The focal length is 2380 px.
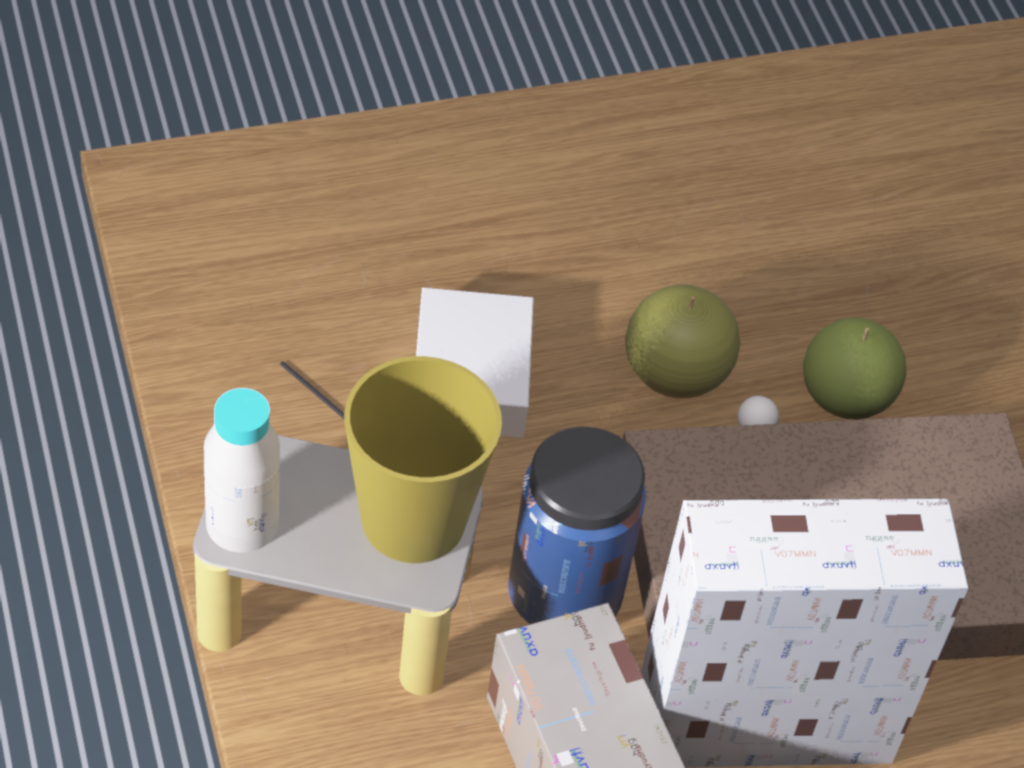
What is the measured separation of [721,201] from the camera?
170.6 centimetres

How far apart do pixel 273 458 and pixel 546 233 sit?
0.41m

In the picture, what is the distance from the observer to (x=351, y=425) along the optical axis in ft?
4.36

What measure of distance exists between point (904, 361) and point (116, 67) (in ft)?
4.77

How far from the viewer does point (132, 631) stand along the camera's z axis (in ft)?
7.60

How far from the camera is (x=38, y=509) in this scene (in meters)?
2.39

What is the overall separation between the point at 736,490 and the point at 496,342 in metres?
0.19

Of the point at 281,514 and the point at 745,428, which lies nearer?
the point at 281,514

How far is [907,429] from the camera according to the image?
154.2cm

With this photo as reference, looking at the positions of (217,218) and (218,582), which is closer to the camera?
(218,582)

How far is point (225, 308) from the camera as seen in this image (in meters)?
1.61

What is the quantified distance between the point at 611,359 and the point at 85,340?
105.9 cm

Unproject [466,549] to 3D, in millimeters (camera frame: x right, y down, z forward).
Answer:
(-27, 97, 1395)

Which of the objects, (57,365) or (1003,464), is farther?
(57,365)

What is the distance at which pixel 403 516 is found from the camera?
4.384 ft

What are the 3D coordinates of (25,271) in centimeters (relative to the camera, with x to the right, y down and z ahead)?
(-52.7, -12.2, 258.1)

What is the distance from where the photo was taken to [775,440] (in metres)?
1.53

